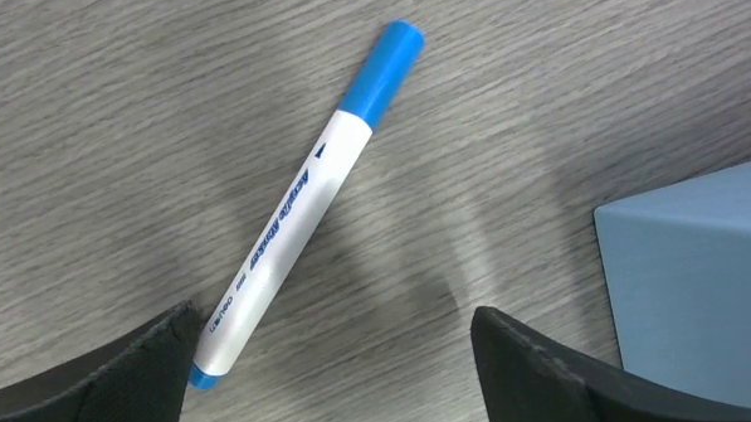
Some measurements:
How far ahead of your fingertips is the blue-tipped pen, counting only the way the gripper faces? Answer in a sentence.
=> The forward distance from the fingertips along the approach axis to the blue-tipped pen is 2.0 centimeters.
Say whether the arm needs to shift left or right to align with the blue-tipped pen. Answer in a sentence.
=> The lateral correction needed for the blue-tipped pen is to the left.
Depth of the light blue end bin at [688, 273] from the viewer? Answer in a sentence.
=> The camera sees the light blue end bin at a depth of 12.0 centimeters.
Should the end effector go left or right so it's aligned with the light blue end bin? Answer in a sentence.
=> With the gripper as reference, the light blue end bin sits to the right.
